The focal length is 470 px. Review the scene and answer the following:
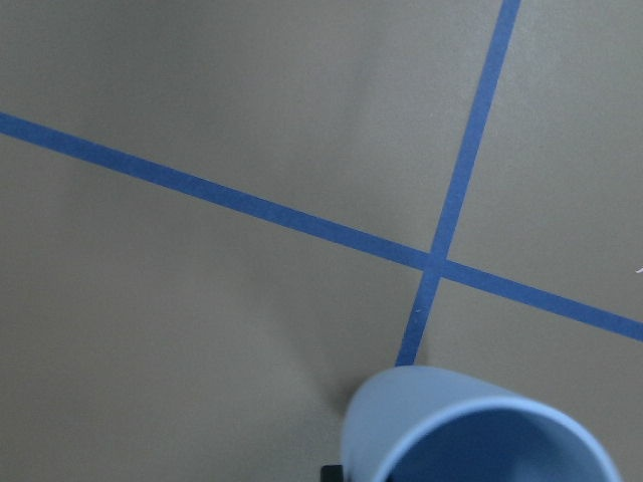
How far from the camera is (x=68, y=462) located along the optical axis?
0.760 feet

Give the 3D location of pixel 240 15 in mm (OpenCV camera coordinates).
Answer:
(-41, -117, 238)

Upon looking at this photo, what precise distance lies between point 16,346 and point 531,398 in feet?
0.88

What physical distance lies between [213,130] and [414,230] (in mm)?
116

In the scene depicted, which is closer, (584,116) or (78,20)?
(78,20)

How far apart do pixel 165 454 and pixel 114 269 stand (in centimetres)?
9.7

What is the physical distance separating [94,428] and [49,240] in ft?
0.32

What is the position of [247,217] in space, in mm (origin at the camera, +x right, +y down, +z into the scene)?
(-38, -14, 239)

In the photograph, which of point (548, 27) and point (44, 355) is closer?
point (44, 355)

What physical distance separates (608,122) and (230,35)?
8.27 inches

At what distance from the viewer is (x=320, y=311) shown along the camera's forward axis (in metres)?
0.24

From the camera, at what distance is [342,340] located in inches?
9.64

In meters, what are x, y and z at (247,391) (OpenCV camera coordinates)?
(-0.038, 0.076, 0.240)

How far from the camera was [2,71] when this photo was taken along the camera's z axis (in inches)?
8.95

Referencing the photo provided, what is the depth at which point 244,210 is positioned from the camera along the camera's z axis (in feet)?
0.79

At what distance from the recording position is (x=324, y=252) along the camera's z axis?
0.799ft

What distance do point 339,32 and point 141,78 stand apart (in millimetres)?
103

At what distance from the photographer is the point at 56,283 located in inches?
9.07

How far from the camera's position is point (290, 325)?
0.24 m

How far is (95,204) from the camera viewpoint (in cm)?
23.2
